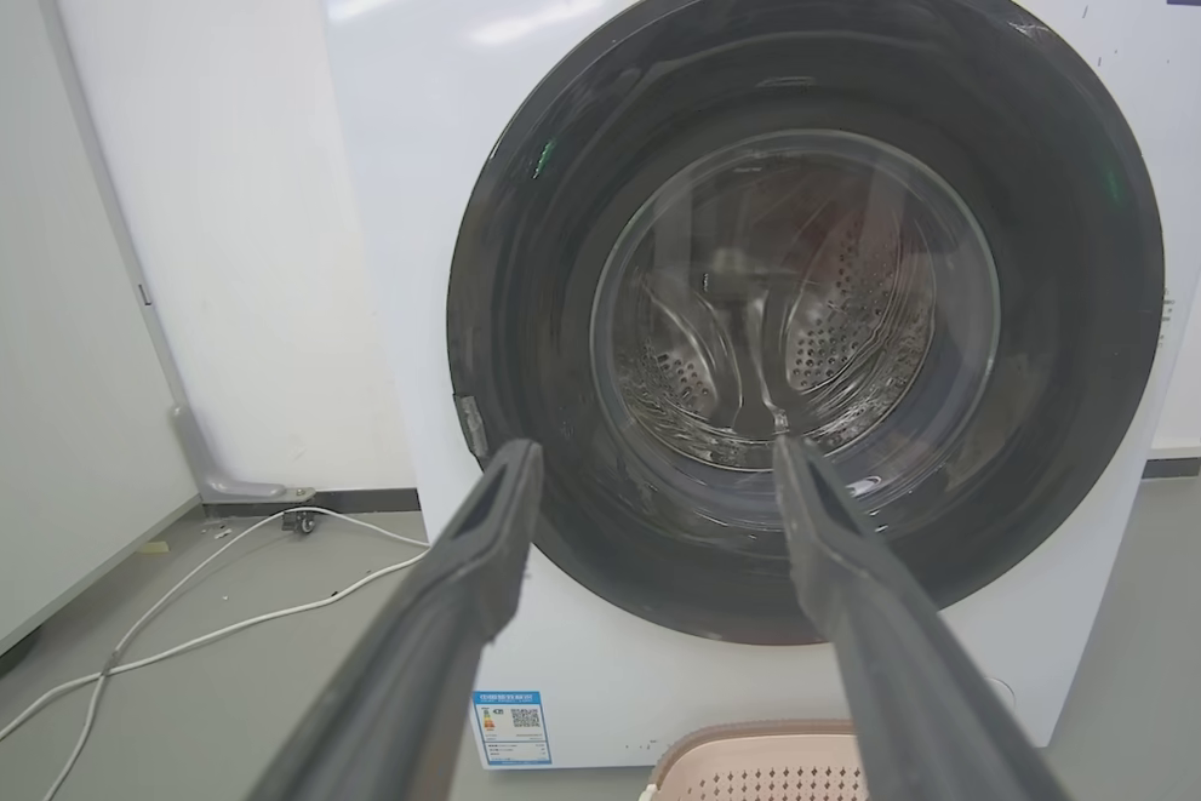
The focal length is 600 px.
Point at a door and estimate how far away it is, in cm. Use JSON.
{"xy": [1085, 364], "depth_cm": 41.7}
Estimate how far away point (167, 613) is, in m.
0.941
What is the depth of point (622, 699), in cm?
58.9
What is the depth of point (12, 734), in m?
0.724
